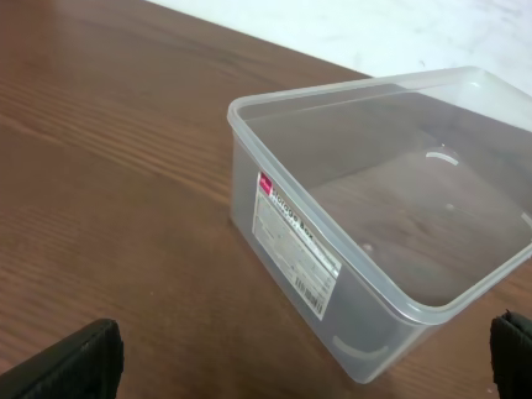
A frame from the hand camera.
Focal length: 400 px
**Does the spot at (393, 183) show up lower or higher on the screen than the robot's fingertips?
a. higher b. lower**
a

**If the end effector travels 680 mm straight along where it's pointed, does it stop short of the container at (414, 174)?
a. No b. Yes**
a

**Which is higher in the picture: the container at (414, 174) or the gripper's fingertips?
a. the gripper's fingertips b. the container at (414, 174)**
b

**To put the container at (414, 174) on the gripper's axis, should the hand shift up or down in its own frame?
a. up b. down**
b

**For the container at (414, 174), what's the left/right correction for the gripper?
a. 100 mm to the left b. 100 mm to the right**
b

